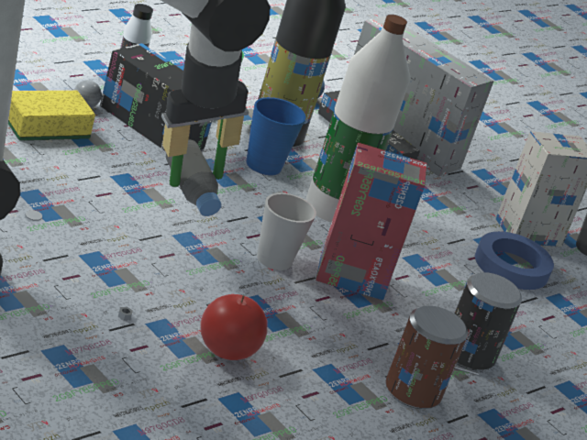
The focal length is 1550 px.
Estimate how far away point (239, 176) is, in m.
2.28
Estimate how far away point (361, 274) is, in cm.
208.2
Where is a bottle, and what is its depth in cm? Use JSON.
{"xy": [198, 181], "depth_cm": 197.8}
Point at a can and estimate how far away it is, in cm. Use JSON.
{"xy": [426, 357], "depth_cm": 186.9}
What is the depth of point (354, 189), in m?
2.02
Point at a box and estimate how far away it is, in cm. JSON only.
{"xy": [371, 221], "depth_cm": 204.0}
